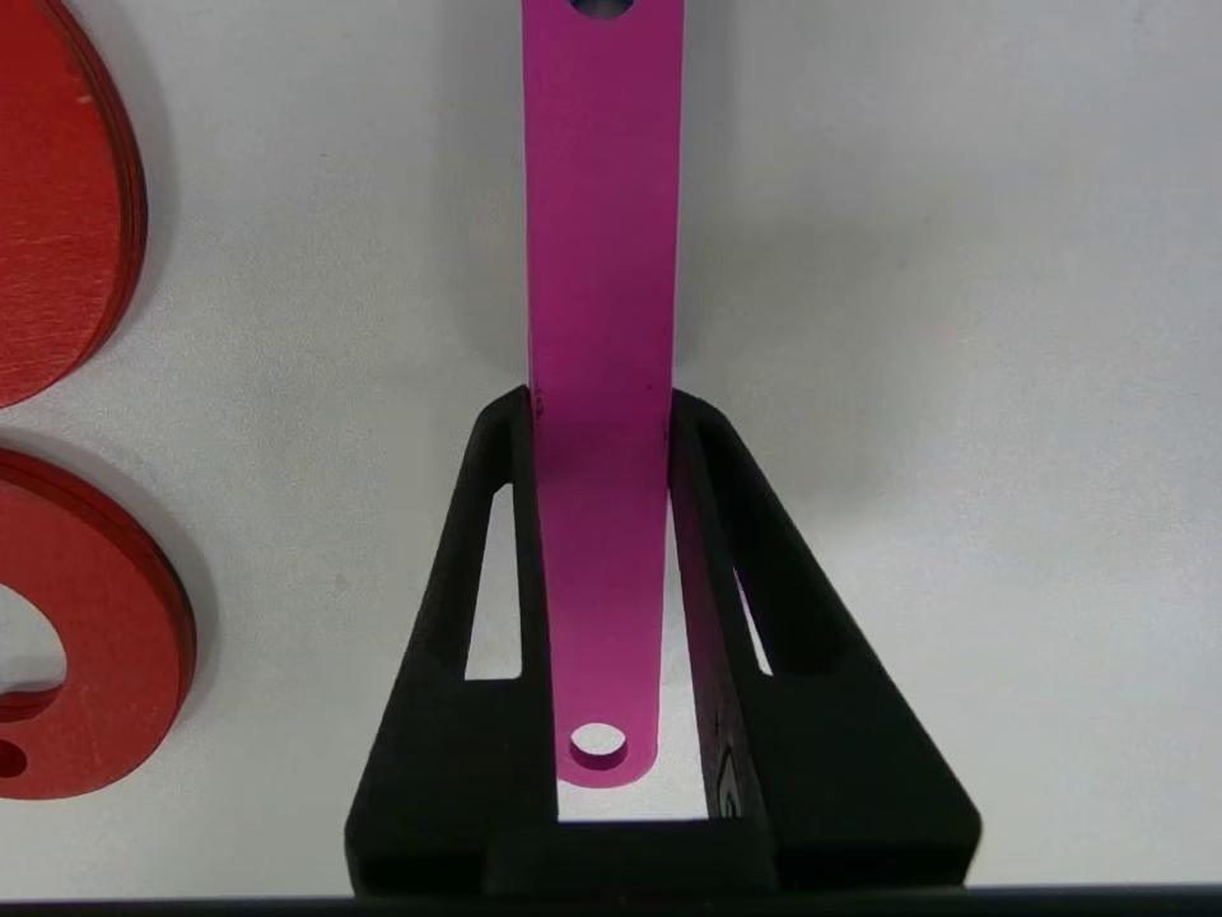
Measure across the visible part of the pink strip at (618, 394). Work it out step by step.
Real size ≈ 1.9 cm
Edge pixels: (531, 394), (671, 394)
Apparent size = 671 - 531 = 140 px
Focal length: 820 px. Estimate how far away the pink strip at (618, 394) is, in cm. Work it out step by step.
Distance from the camera = focal length × real size / apparent size = 820 × 1.9 / 140 = 11.1 cm
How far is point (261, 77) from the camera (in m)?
0.11
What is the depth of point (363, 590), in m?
0.15
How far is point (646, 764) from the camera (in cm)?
13.6
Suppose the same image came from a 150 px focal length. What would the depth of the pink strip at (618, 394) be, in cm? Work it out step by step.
Distance from the camera = focal length × real size / apparent size = 150 × 1.9 / 140 = 2.0 cm
